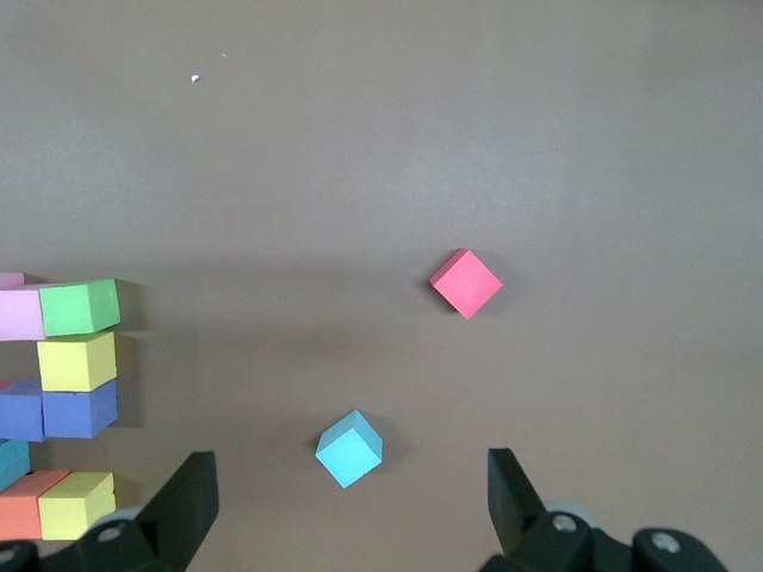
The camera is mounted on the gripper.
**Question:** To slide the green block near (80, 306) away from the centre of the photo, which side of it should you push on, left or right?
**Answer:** right

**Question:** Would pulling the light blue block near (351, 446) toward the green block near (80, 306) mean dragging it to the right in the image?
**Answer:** no

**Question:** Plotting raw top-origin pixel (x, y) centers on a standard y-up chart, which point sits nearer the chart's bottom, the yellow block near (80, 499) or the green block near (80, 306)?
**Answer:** the green block

